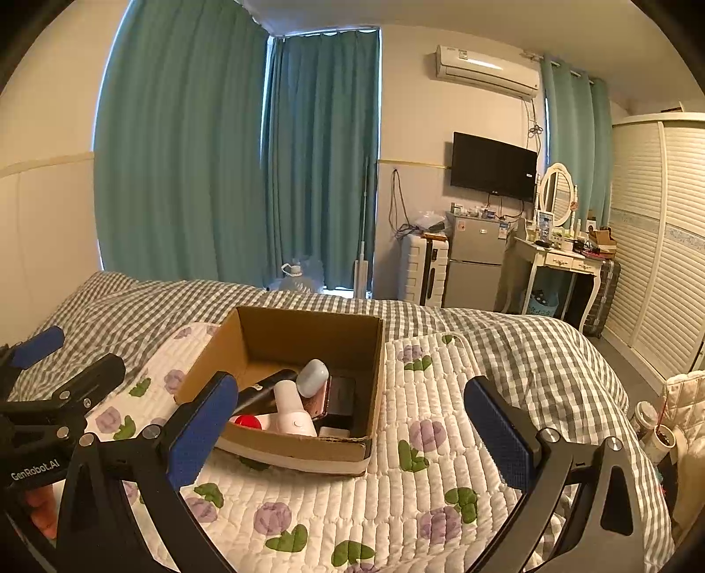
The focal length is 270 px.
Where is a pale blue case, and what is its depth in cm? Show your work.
Position in the image: (312, 377)
Edges: (299, 393), (324, 363)
Size in the image = √((324 − 299)² + (393 − 363)²) = 39 px
Physical size ≈ 5.1 cm
Distance from the camera = focal length × physical size / size in the image = 270 × 5.1 / 39 = 35.3 cm
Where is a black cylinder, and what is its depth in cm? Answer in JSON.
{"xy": [260, 390], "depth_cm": 33.5}
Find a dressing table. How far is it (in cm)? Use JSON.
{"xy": [560, 260], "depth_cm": 150.2}
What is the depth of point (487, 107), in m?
1.590
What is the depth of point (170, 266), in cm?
116.0
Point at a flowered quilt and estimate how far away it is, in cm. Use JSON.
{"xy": [397, 498], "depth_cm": 23.2}
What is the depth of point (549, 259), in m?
1.515
